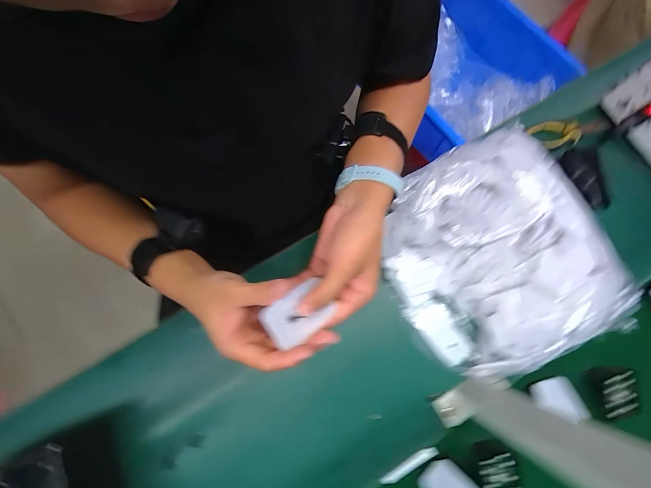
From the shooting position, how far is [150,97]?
0.368 m

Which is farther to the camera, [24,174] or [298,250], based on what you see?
[298,250]

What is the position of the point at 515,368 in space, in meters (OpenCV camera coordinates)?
(0.252, 0.165, 0.390)

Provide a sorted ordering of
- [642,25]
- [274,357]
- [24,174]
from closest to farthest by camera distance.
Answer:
[274,357] < [24,174] < [642,25]

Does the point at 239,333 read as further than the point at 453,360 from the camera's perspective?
No

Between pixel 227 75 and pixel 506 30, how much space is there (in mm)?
821

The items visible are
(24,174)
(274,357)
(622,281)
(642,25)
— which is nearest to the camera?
(274,357)

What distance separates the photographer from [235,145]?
0.435 m

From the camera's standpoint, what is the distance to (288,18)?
410 mm

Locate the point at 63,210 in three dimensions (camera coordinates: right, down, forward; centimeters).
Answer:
(-30.2, -3.9, 34.0)

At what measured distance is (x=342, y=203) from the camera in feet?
1.024

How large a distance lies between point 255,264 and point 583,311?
438mm

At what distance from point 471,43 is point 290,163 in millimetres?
810

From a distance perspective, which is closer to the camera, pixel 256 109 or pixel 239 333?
pixel 239 333

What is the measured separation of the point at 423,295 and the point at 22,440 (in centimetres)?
56.4

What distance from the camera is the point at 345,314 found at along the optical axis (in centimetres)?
29.2

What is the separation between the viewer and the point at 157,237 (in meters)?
0.338

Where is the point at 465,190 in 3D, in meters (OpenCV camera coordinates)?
(0.208, -0.079, 0.438)

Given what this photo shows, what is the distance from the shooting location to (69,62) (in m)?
0.304

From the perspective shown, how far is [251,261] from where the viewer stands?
1.381 ft

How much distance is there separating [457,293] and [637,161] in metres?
0.414

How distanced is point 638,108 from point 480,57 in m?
0.510

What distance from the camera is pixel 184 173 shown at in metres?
0.390
